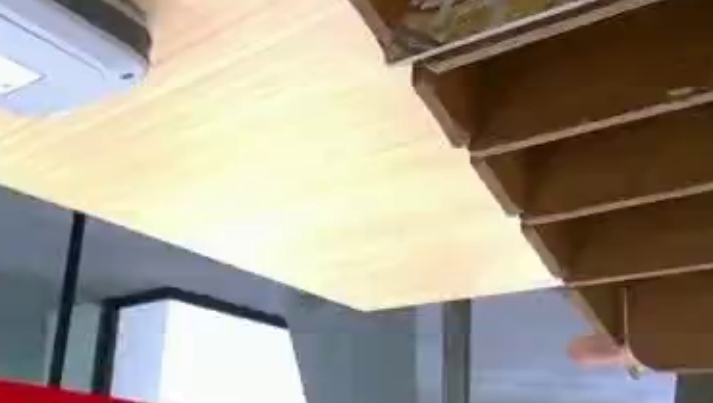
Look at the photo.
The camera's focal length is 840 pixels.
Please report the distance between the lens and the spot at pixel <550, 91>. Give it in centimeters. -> 18.8
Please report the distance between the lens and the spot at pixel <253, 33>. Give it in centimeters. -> 33.5
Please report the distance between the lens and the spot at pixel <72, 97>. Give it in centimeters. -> 34.0
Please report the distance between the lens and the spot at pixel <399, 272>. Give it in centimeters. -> 65.8
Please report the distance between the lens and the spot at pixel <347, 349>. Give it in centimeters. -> 153.0
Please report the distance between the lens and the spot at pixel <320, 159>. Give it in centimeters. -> 45.0
